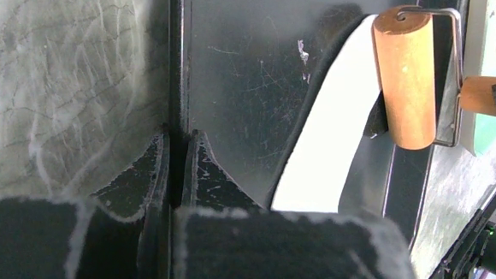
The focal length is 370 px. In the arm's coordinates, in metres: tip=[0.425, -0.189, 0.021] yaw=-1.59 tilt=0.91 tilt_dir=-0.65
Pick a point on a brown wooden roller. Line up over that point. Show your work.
Brown wooden roller: at (404, 37)
Going straight down, the gripper lands at: (171, 130)
Gap right in the picture: about 0.139 m
Gap up in the picture: about 0.038 m
Picture right, in the arm's axes = (cos(yaw), sin(yaw)) = (cos(-1.59), sin(-1.59)) = (-0.019, -1.000)
Picture up, in the arm's axes = (-sin(yaw), cos(yaw)) = (1.000, -0.019)
Move = gap right * picture right + gap up * picture up = 0.139 * (-0.019, -1.000) + 0.038 * (1.000, -0.019) = (0.035, -0.140) m
Goal = tip + move = (0.425, -0.189) + (0.035, -0.140) = (0.460, -0.329) m
Length of the move = sqrt(0.035^2 + (-0.140)^2) = 0.144 m
Already lined up (within 0.02 m)? 0.144 >= 0.02, so no
